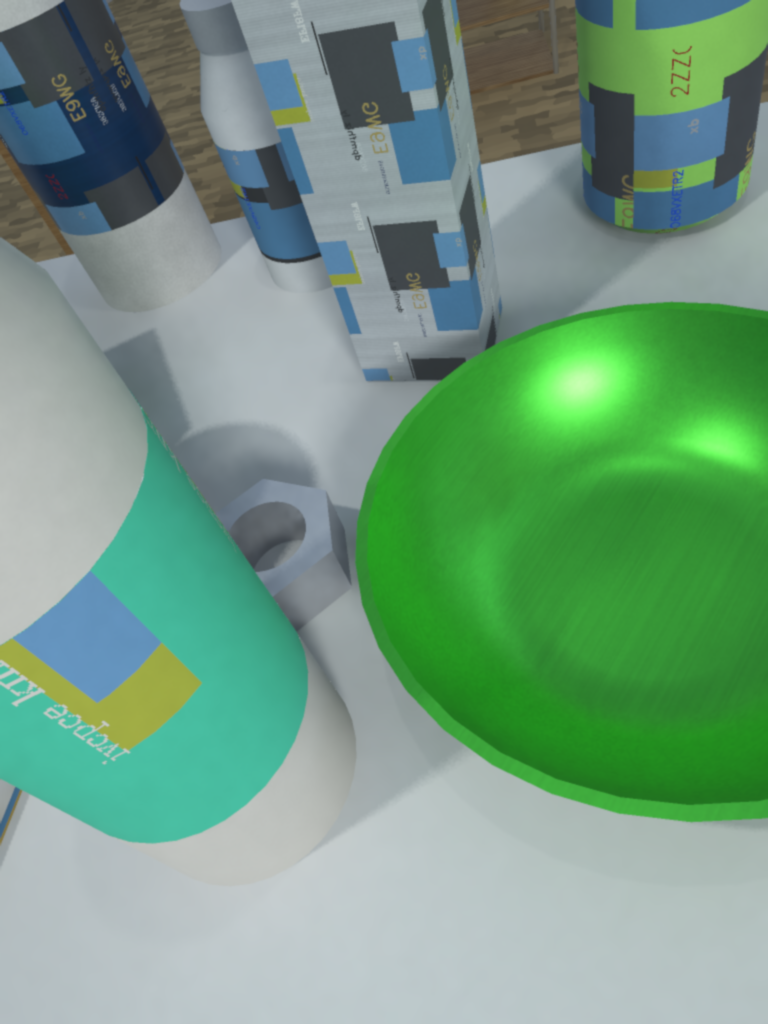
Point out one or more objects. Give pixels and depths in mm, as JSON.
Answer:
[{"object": "nut", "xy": [283, 522], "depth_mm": 240}]

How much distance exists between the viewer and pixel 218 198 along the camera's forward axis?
6.172 ft

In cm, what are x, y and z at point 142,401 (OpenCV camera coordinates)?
(-9.6, -4.4, 30.9)

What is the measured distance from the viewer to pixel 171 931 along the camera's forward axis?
18.5cm

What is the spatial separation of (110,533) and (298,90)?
148mm

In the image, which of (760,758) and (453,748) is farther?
(453,748)

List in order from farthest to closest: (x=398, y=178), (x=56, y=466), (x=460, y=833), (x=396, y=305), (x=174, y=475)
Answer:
(x=396, y=305) → (x=398, y=178) → (x=460, y=833) → (x=174, y=475) → (x=56, y=466)

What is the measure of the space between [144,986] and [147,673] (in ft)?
0.35

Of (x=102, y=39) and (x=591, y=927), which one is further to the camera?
(x=102, y=39)

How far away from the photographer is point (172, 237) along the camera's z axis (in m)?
0.33

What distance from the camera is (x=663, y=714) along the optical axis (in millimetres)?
183

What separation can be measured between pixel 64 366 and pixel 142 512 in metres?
0.02

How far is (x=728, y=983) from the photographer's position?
15.3cm

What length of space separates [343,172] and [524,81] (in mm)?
1927

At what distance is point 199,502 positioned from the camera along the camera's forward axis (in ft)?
0.43

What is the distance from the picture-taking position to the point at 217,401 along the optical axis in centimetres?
29.7

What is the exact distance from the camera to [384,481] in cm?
20.6

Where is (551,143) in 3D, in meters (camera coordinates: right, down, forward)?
(0.361, -0.794, 1.673)
